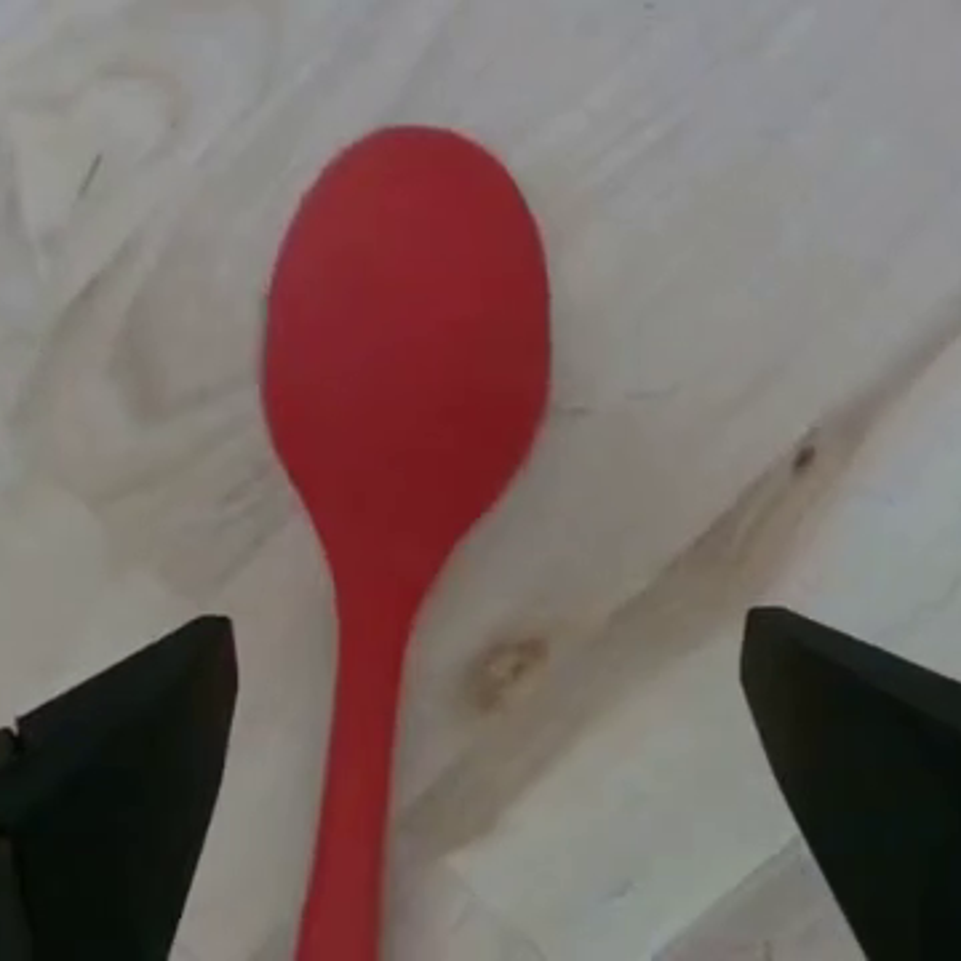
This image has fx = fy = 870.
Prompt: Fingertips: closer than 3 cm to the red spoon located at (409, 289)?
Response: No.

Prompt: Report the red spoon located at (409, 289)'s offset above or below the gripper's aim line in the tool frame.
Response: 4.0 cm up.

